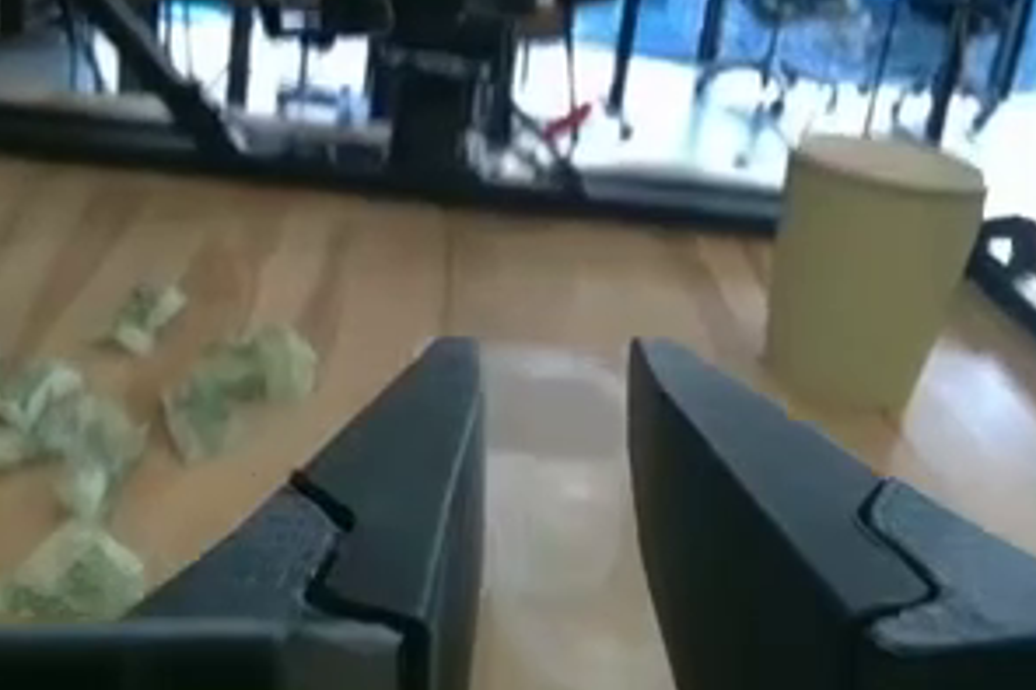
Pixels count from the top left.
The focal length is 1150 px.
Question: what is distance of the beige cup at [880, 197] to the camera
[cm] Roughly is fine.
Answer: Looks like 51 centimeters.

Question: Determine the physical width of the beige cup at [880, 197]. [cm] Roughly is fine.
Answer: It's about 8 centimeters across.

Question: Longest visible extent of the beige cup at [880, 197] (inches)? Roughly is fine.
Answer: Approximately 5 inches.

